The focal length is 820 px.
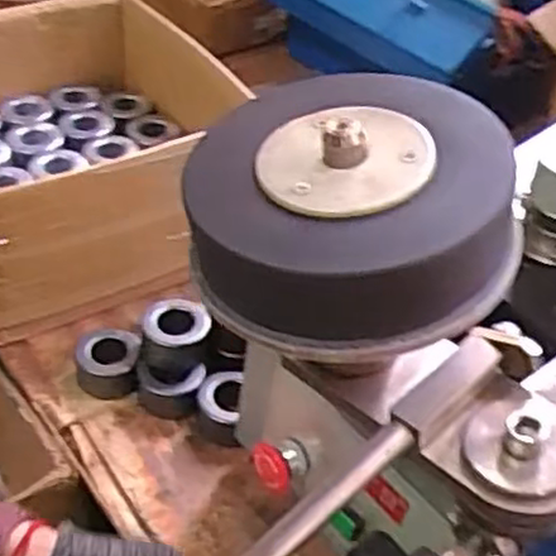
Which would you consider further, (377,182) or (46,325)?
(46,325)

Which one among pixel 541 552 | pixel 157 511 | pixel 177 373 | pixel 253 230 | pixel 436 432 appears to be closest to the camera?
pixel 253 230

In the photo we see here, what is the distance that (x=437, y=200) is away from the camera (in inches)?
12.28

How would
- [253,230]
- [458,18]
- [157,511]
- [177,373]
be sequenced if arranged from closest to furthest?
1. [253,230]
2. [157,511]
3. [177,373]
4. [458,18]

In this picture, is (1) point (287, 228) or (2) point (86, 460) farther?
(2) point (86, 460)

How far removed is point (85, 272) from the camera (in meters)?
0.760

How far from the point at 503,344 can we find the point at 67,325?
52.2 cm

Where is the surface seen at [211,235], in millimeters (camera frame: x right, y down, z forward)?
(-25, -16, 310)

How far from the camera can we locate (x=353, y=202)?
314 millimetres

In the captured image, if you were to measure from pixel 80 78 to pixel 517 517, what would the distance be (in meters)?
0.793

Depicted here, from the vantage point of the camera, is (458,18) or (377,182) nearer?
(377,182)

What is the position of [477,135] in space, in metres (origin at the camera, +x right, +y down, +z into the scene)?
(0.080, -0.057, 0.339)

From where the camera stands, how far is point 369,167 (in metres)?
0.329

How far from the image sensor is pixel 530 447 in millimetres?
346

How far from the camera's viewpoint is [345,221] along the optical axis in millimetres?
310

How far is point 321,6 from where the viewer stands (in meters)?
1.104

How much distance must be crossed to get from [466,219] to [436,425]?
10.6 centimetres

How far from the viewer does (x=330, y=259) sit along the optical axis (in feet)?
0.980

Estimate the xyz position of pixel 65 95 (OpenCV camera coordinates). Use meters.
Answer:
(-0.252, -0.216, 0.963)

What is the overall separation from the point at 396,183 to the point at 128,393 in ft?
1.578

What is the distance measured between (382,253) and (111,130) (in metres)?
0.683

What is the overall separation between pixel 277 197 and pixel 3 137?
2.169ft

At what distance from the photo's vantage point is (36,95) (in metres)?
0.952
